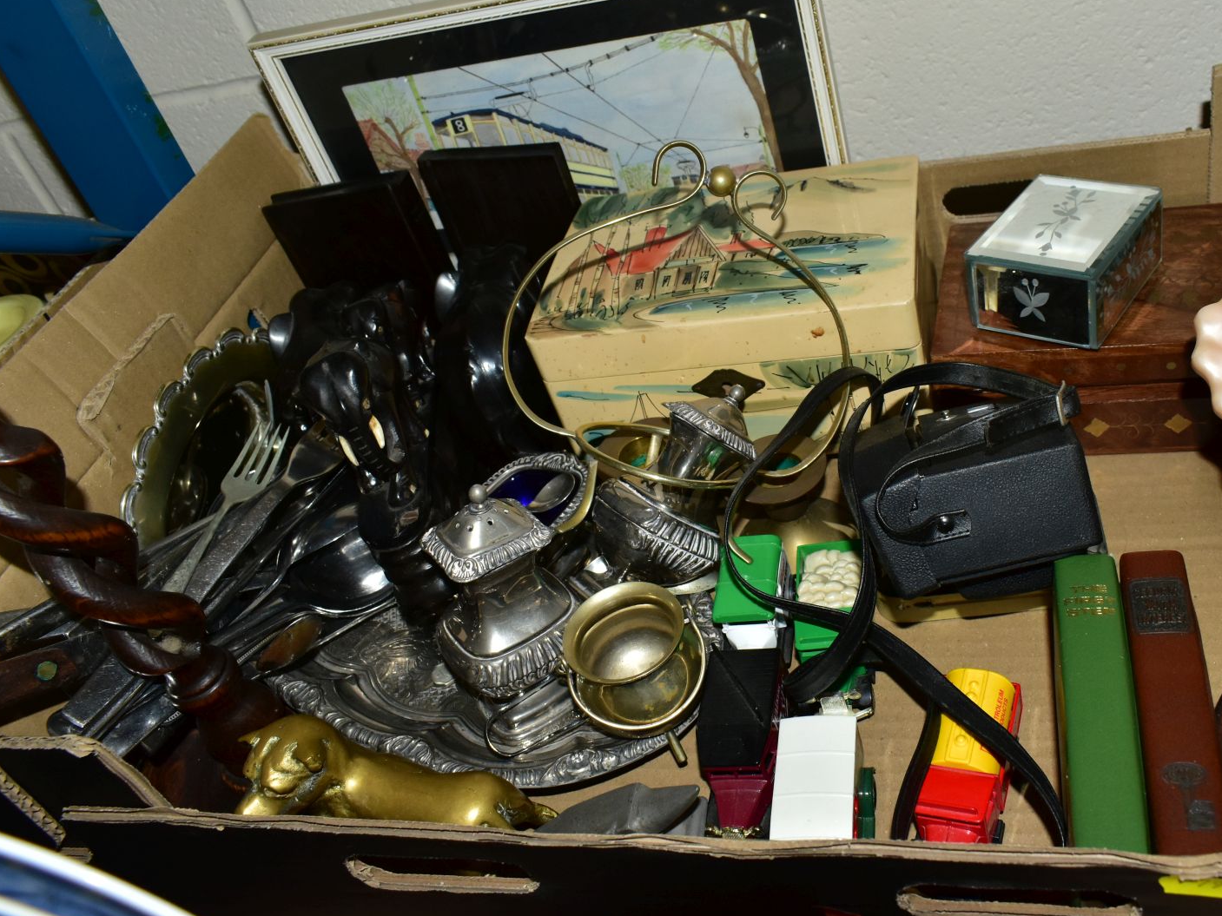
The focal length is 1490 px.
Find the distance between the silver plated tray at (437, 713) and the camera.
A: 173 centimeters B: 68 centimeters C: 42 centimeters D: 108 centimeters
B
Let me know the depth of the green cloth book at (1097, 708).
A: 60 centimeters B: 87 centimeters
A
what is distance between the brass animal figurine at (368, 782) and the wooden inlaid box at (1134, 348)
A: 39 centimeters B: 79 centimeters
A
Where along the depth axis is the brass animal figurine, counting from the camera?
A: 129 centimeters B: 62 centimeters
B
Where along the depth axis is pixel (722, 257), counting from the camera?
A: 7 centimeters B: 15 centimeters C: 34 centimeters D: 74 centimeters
D
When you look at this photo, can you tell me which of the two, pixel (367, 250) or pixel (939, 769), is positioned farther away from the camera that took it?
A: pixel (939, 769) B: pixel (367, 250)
B
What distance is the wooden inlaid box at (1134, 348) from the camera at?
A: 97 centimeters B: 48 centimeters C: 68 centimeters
C
